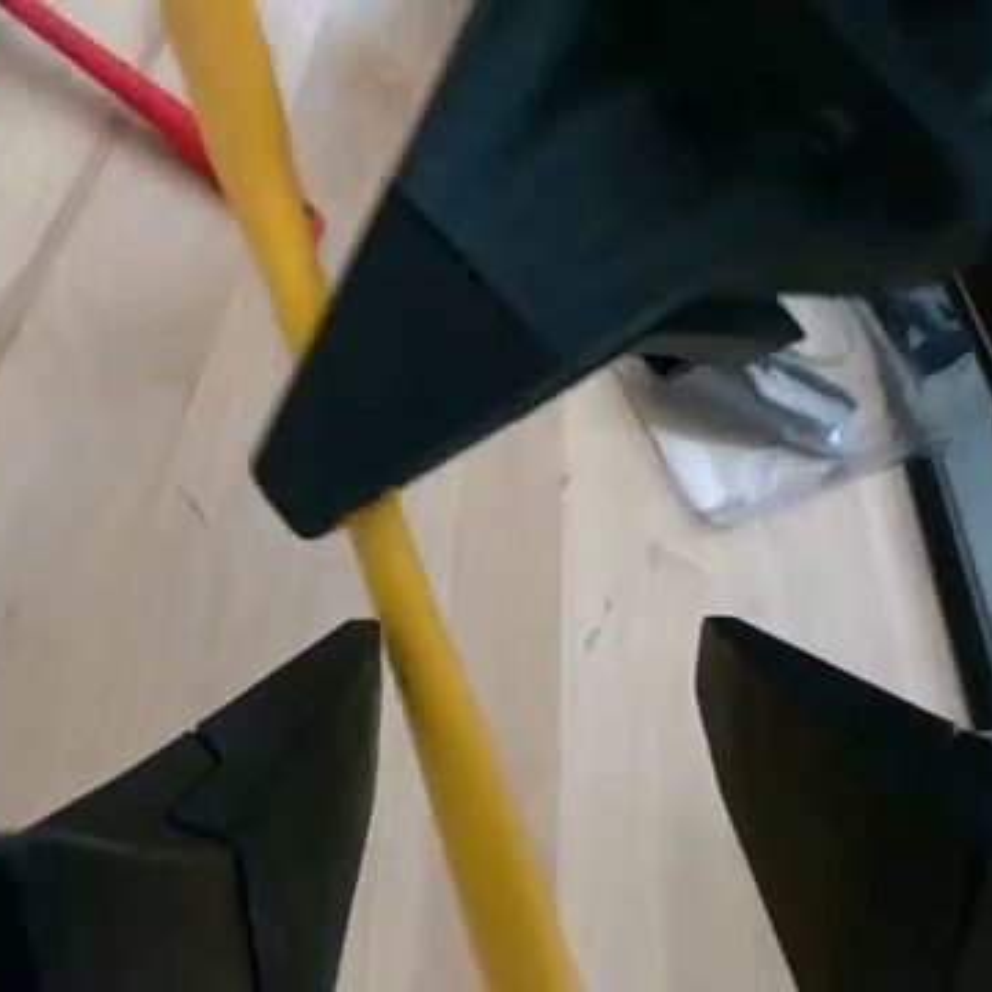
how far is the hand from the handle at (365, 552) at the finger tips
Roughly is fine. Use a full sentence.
Measured from the fingertips, the handle at (365, 552) is 24 mm away.
